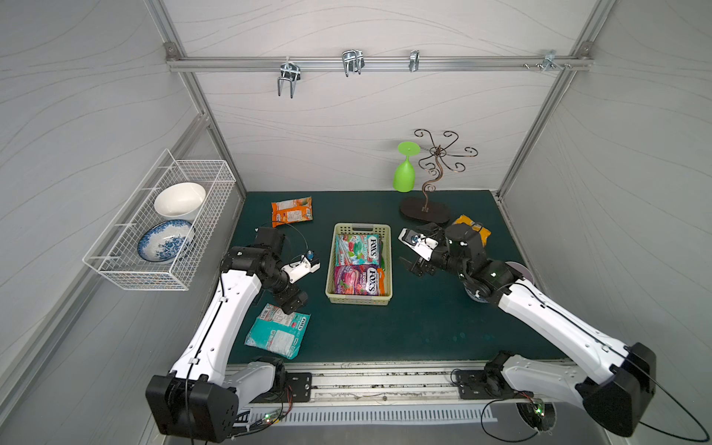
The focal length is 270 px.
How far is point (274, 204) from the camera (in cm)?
117.5
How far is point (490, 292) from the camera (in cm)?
53.3
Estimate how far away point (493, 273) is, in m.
0.543
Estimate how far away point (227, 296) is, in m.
0.469
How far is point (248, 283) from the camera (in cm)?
48.7
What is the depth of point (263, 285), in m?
0.532
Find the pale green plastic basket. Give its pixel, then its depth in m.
(359, 263), 0.941 m
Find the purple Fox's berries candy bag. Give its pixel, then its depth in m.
(359, 279), 0.907 m
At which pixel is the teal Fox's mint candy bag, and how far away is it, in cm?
(352, 249), 96.9 cm
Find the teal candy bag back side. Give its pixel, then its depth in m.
(280, 330), 0.831 m
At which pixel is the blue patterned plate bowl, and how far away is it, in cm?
(165, 241), 66.4 cm
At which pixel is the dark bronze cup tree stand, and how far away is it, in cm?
(422, 211), 117.4 cm
